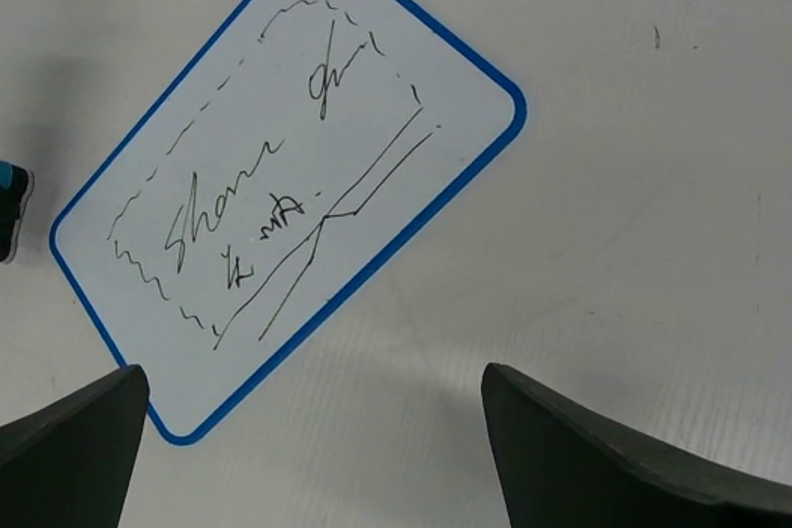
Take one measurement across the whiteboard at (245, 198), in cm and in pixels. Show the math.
Actual size ~ 29.7 cm
Edges: (105, 339), (429, 15)
Apparent size = sqrt((429 - 105)**2 + (339 - 15)**2) = 458 px
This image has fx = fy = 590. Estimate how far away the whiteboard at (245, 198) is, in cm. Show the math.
Distance from the camera = focal length * actual size / apparent size = 590 * 29.7 / 458 = 38.3 cm
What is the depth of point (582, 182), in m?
0.297
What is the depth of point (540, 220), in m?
0.303
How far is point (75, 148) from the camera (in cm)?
45.1
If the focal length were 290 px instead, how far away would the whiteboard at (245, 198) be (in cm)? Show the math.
Distance from the camera = focal length * actual size / apparent size = 290 * 29.7 / 458 = 18.8 cm
